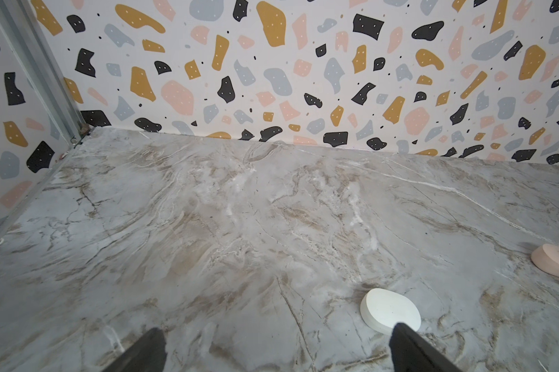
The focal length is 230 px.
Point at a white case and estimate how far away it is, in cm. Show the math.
Pixel: (389, 310)
Opposite edges: (384, 333), (397, 293)
Size in the image = √((397 − 384)² + (333 − 293)²) = 42 px
True size ≈ 4.4 cm
Depth = focal length × true size ÷ size in the image = 230 × 4.4 ÷ 42 = 24.1 cm
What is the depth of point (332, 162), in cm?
45.9
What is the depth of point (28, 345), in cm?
20.8
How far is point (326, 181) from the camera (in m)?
0.418
